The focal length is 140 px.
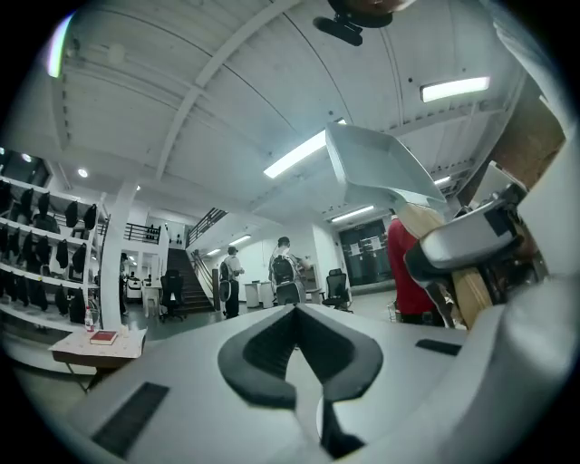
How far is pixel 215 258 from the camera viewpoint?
186.06 inches

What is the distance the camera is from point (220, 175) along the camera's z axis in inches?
82.34

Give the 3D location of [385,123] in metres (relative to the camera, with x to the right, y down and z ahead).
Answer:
(1.342, -1.585, 1.419)

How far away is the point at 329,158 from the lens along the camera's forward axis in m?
2.06

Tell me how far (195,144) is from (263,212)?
7.123 feet

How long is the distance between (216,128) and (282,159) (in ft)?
3.05

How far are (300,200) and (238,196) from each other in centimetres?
143.5

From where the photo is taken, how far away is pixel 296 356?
1.44m

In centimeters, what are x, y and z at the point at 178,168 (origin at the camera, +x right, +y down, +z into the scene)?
(-179.3, -104.7, 168.9)

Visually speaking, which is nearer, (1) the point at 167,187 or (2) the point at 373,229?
(1) the point at 167,187

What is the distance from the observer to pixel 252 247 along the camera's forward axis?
440.2cm

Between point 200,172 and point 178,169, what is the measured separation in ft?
1.25

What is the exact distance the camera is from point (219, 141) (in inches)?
58.90

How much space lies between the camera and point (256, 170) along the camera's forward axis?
215.5cm

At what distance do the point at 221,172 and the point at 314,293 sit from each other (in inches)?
118.38

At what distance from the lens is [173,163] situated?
5.160 feet

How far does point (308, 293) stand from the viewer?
2.90 metres

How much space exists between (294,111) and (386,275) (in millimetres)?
5115

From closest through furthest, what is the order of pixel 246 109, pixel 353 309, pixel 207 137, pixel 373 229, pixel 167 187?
pixel 246 109
pixel 207 137
pixel 167 187
pixel 353 309
pixel 373 229

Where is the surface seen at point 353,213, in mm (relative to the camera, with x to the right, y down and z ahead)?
(1589, -527, 3327)

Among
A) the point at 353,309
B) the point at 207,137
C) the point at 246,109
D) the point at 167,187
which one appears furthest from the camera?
the point at 353,309

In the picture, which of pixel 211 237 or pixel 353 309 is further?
pixel 211 237
